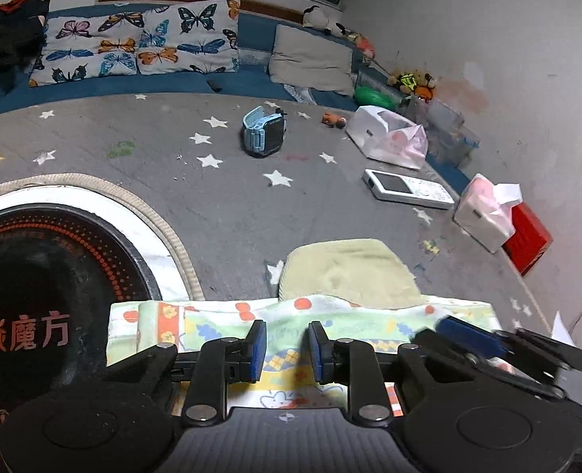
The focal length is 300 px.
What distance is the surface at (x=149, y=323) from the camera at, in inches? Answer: 5.4 inches.
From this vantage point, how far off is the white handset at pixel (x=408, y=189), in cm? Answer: 36.2 centimeters.
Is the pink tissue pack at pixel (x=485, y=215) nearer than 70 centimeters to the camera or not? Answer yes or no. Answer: Yes.
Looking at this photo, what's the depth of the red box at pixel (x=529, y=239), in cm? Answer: 100.1 centimeters.
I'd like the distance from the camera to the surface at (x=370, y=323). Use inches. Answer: 7.0 inches.
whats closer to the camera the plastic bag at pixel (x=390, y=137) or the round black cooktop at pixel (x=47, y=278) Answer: The round black cooktop.
